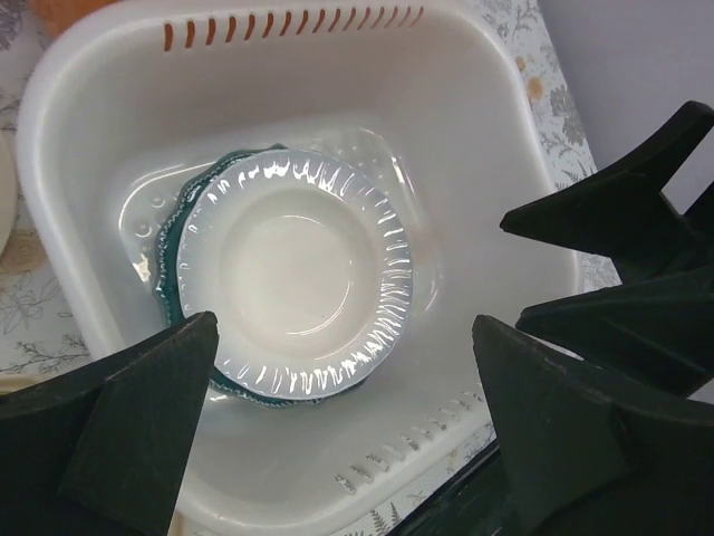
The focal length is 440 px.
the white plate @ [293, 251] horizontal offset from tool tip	left 4.3 cm
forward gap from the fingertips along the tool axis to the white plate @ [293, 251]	15.3 cm
